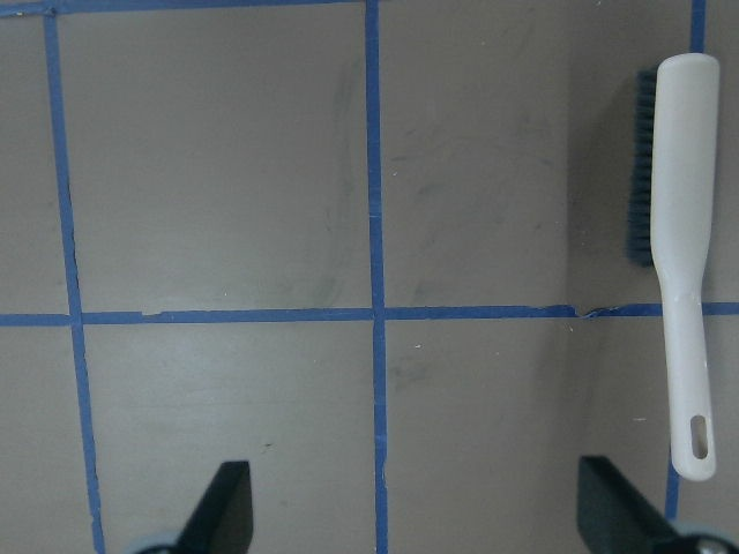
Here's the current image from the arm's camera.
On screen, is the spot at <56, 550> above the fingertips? No.
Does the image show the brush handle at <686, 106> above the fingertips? Yes.
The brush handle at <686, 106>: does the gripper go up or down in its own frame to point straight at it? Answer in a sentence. For pointing at the brush handle at <686, 106>, the required vertical shift in the end effector's frame is up.
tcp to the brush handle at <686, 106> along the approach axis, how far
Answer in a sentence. The gripper's remaining advance to be level with the brush handle at <686, 106> is 19.8 centimetres.
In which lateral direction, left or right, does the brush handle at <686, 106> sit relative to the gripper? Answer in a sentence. Horizontally, the brush handle at <686, 106> is offset from the gripper to the right.
